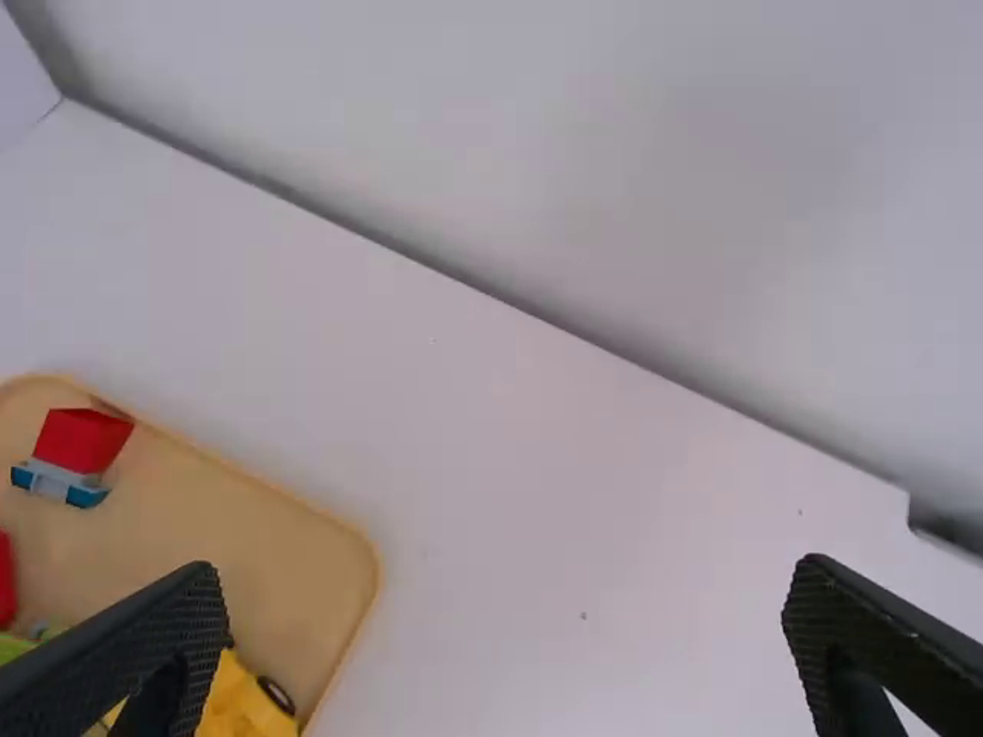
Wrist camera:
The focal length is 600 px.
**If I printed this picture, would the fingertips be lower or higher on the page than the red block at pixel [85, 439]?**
lower

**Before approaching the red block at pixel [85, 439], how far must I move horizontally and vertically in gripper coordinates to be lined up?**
0.243 meters left / 0.113 meters down

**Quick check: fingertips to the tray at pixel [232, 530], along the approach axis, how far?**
0.211 meters

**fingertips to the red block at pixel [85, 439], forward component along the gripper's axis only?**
0.222 meters

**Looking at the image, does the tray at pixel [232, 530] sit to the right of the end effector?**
no

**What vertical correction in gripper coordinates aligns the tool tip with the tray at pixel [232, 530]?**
0.170 meters down

